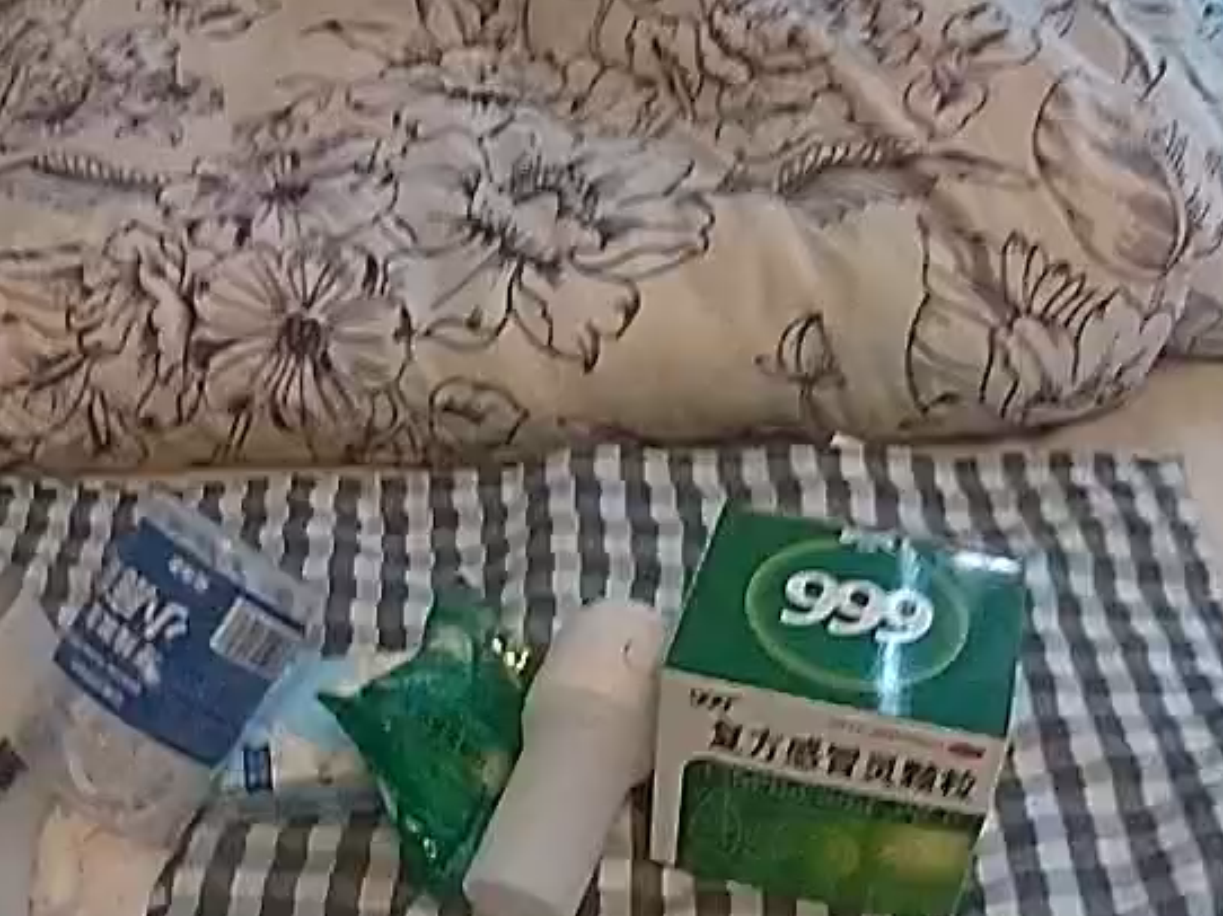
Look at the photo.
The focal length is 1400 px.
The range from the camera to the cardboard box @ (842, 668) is 34.8 cm.
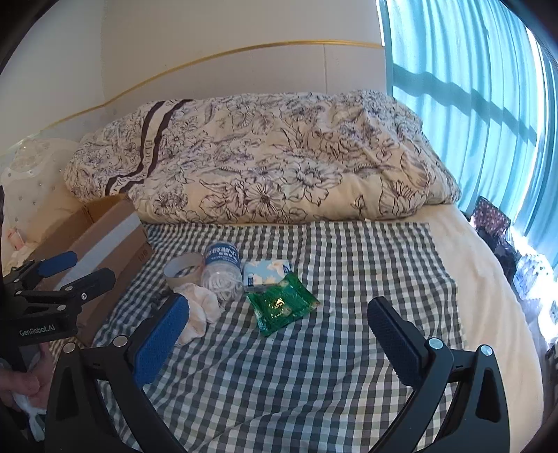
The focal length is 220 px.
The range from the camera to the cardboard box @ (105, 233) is 28.8 cm.
